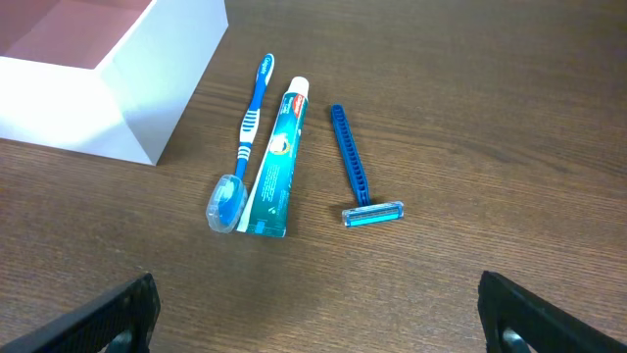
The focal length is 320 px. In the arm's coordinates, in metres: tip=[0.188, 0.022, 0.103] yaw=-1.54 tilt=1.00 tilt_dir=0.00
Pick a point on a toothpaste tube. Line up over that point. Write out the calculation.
Toothpaste tube: pixel (276, 161)
Going straight down, the gripper lands at: (299, 335)
Offset right in the picture ~ -0.021 m
Offset up in the picture ~ 0.116 m
Picture right, in the arm's axes = (cos(yaw), sin(yaw)) = (cos(-1.54), sin(-1.54)) = (0.031, -1.000)
Picture up, in the arm's axes = (-sin(yaw), cos(yaw)) = (1.000, 0.031)
Move = offset right * picture right + offset up * picture up = -0.021 * (0.031, -1.000) + 0.116 * (1.000, 0.031) = (0.115, 0.025) m
Target = tip + move = (0.188, 0.022) + (0.115, 0.025) = (0.303, 0.047) m
Length of the move = sqrt(0.115**2 + 0.025**2) = 0.118 m
Lined up already (within 0.02 m)? 0.118 >= 0.02, so no
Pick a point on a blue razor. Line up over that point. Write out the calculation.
Blue razor: pixel (355, 172)
Going straight down, the gripper lands at: (299, 335)
Offset right in the picture ~ 0.039 m
Offset up in the picture ~ 0.114 m
Picture right, in the arm's axes = (cos(yaw), sin(yaw)) = (cos(-1.54), sin(-1.54)) = (0.031, -1.000)
Picture up, in the arm's axes = (-sin(yaw), cos(yaw)) = (1.000, 0.031)
Move = offset right * picture right + offset up * picture up = 0.039 * (0.031, -1.000) + 0.114 * (1.000, 0.031) = (0.115, -0.035) m
Target = tip + move = (0.188, 0.022) + (0.115, -0.035) = (0.303, -0.013) m
Length of the move = sqrt(0.115**2 + (-0.035)**2) = 0.120 m
Lined up already (within 0.02 m)? 0.120 >= 0.02, so no
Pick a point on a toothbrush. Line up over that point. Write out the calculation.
Toothbrush: pixel (243, 147)
Going straight down, the gripper lands at: (299, 335)
Offset right in the picture ~ -0.049 m
Offset up in the picture ~ 0.134 m
Picture right, in the arm's axes = (cos(yaw), sin(yaw)) = (cos(-1.54), sin(-1.54)) = (0.031, -1.000)
Picture up, in the arm's axes = (-sin(yaw), cos(yaw)) = (1.000, 0.031)
Move = offset right * picture right + offset up * picture up = -0.049 * (0.031, -1.000) + 0.134 * (1.000, 0.031) = (0.132, 0.053) m
Target = tip + move = (0.188, 0.022) + (0.132, 0.053) = (0.320, 0.075) m
Length of the move = sqrt(0.132**2 + 0.053**2) = 0.142 m
Lined up already (within 0.02 m)? 0.142 >= 0.02, so no
